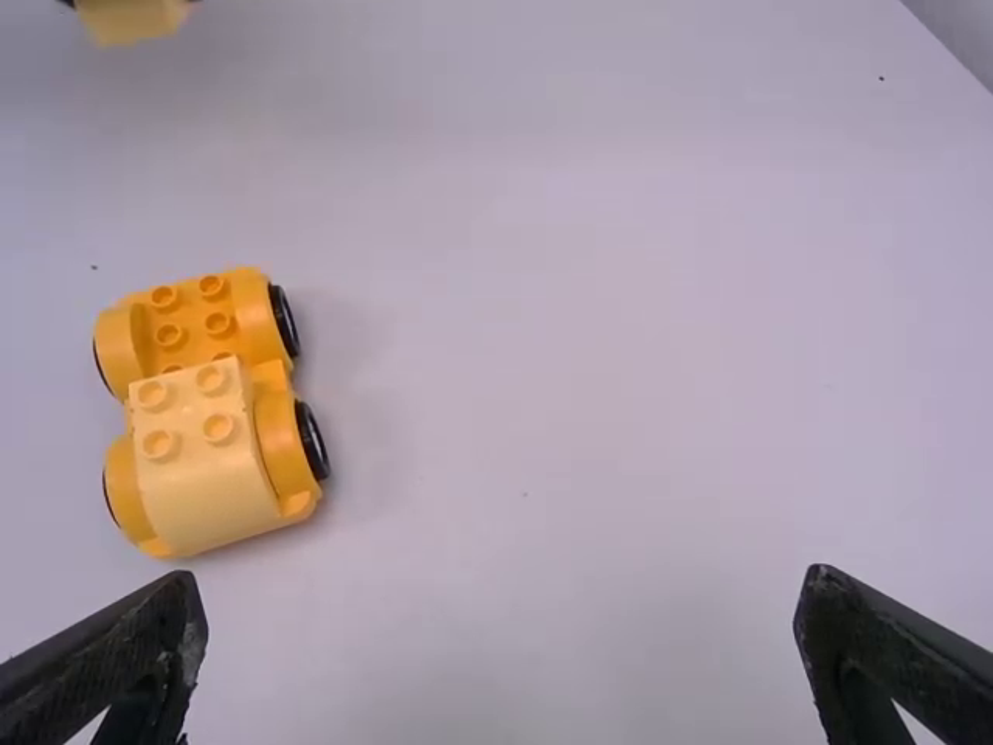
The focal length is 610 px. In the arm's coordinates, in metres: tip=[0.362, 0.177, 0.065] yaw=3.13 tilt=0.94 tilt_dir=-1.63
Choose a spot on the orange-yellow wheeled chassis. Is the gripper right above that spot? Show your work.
Orange-yellow wheeled chassis: at (256, 318)
Going straight down, the gripper lands at: (482, 649)
Error right in the image ≈ -0.076 m
Error up in the image ≈ 0.097 m
Image right, in the arm's axes = (cos(yaw), sin(yaw)) = (cos(3.13), sin(3.13)) = (-1.000, 0.012)
Image up, in the arm's axes = (-sin(yaw), cos(yaw)) = (-0.012, -1.000)
Move = error right * image right + error up * image up = -0.076 * (-1.000, 0.012) + 0.097 * (-0.012, -1.000) = (0.075, -0.098) m
New position = tip + move = (0.362, 0.177) + (0.075, -0.098) = (0.437, 0.079) m
Distance to move = sqrt(0.075^2 + (-0.098)^2) = 0.123 m
Lined up (within 0.02 m)? 0.123 >= 0.02, so no
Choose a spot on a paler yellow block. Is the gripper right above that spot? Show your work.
Paler yellow block: at (199, 474)
Going straight down, the gripper lands at: (482, 649)
Error right in the image ≈ -0.080 m
Error up in the image ≈ 0.042 m
Image right, in the arm's axes = (cos(yaw), sin(yaw)) = (cos(3.13), sin(3.13)) = (-1.000, 0.012)
Image up, in the arm's axes = (-sin(yaw), cos(yaw)) = (-0.012, -1.000)
Move = error right * image right + error up * image up = -0.080 * (-1.000, 0.012) + 0.042 * (-0.012, -1.000) = (0.079, -0.043) m
New position = tip + move = (0.362, 0.177) + (0.079, -0.043) = (0.441, 0.134) m
Distance to move = sqrt(0.079^2 + (-0.043)^2) = 0.090 m
Lined up (within 0.02 m)? 0.090 >= 0.02, so no
